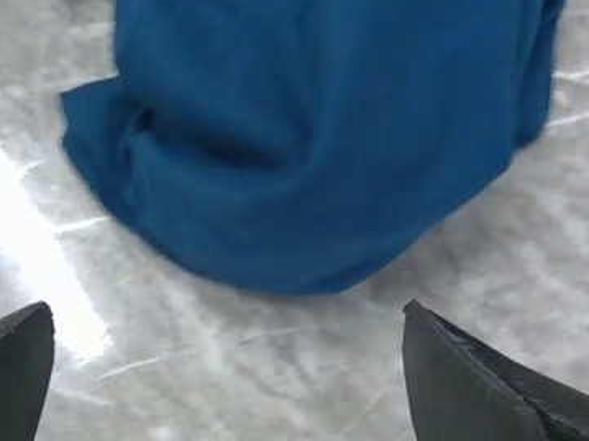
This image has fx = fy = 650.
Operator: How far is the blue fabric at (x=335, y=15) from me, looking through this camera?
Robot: ~21.0 cm
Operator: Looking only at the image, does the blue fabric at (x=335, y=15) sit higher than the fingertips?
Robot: yes
